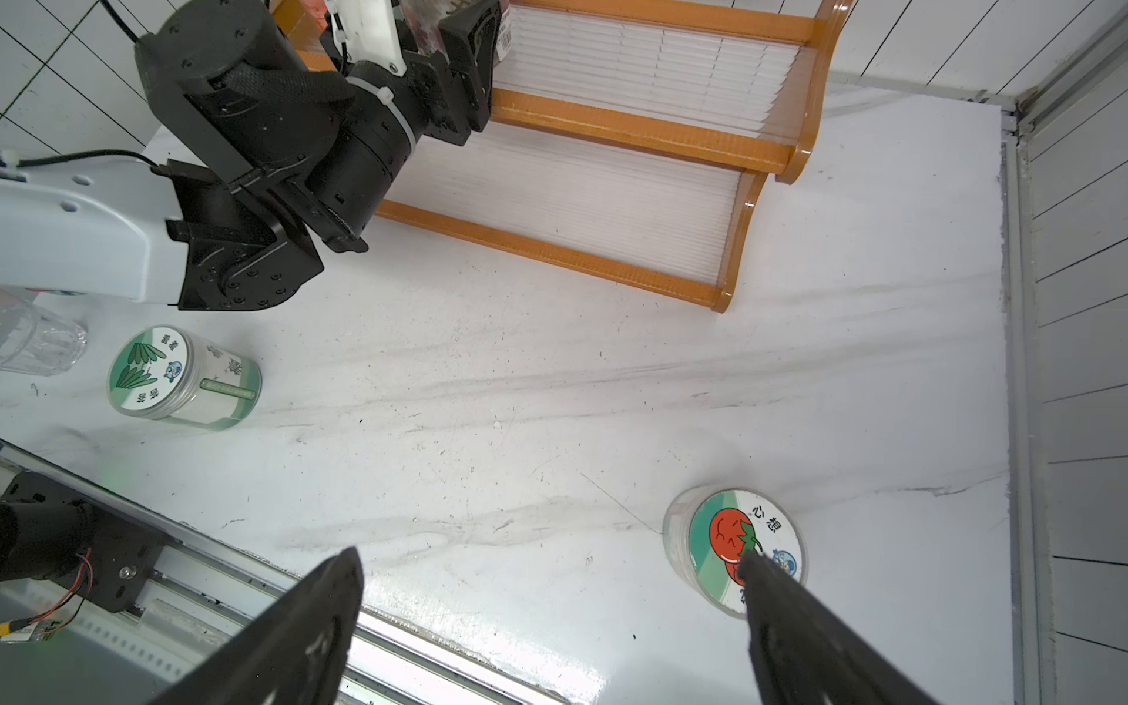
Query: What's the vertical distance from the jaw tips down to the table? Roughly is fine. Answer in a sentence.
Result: The tips are 29cm up.
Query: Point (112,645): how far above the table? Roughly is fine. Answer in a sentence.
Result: Its height is 0cm.
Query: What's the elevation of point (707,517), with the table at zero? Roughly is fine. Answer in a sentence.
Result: It's 8cm up.
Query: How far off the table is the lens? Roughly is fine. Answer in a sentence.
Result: It's 40cm up.
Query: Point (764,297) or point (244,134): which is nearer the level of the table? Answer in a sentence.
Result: It's point (764,297).
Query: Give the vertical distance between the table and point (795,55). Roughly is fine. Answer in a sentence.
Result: It's 15cm up.
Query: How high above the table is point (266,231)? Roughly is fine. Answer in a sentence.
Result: Its height is 20cm.
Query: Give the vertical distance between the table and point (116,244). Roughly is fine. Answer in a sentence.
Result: Its height is 24cm.
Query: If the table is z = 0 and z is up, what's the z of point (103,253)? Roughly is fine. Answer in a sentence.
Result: Its height is 24cm.
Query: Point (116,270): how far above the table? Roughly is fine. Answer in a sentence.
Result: Its height is 23cm.
